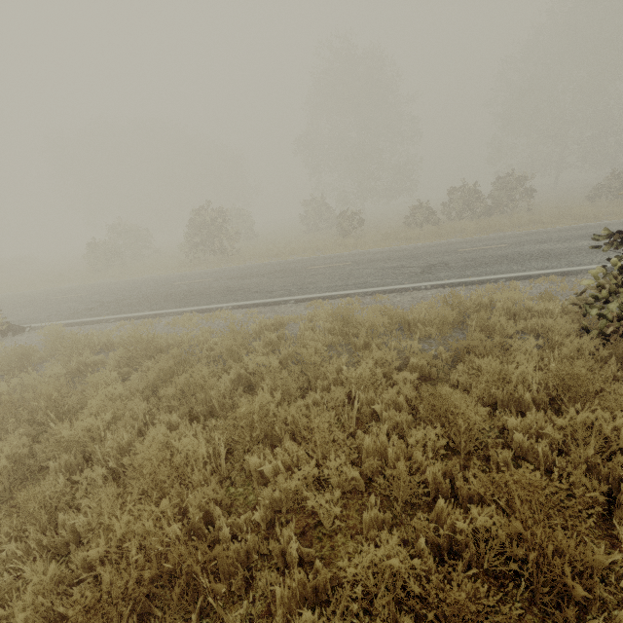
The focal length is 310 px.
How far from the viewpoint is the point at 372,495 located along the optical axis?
3.01 metres

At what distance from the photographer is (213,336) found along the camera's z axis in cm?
762

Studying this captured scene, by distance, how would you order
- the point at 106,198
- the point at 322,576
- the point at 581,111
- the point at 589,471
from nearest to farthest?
the point at 322,576 → the point at 589,471 → the point at 581,111 → the point at 106,198

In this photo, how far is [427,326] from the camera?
6.23 m

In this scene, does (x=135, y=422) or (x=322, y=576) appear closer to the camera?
(x=322, y=576)

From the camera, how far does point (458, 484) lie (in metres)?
2.84

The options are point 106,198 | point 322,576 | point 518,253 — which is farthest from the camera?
point 106,198

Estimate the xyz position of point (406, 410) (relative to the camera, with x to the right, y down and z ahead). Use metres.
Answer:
(1.26, 1.31, 4.13)

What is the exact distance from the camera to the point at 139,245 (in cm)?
2614

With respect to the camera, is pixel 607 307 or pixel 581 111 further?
pixel 581 111

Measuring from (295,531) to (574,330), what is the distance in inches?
210

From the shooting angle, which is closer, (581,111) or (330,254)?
(330,254)

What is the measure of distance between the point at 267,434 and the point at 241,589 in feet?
5.61

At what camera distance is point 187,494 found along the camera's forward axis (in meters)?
3.21

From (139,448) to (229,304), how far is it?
20.2 ft

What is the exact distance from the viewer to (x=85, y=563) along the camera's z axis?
2746mm

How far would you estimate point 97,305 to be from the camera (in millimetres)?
11594

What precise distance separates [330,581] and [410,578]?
69 centimetres
